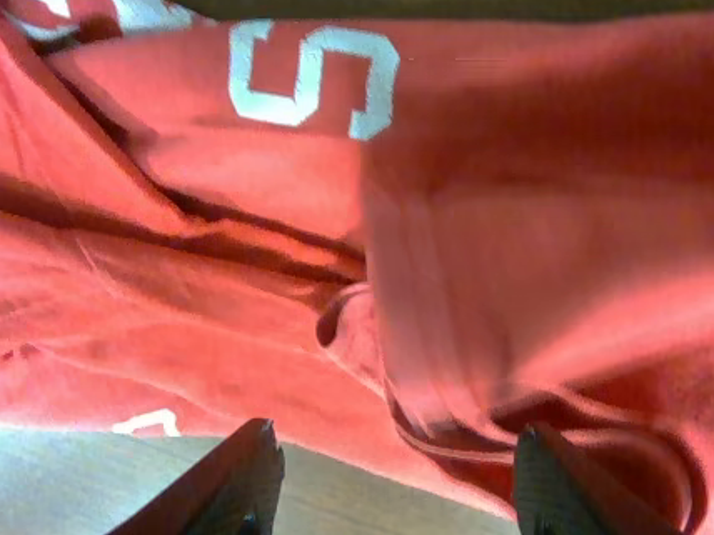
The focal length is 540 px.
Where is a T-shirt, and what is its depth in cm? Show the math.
Pixel: (357, 229)
Opposite edges: (386, 475), (414, 22)
Size in the image = sqrt((414 - 386)^2 + (475 - 22)^2) = 454 px
True size ≈ 14.1 cm
Depth = focal length * true size / size in the image = 540 * 14.1 / 454 = 16.8 cm
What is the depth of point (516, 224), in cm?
13.9
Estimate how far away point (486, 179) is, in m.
0.14
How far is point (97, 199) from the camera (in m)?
0.18
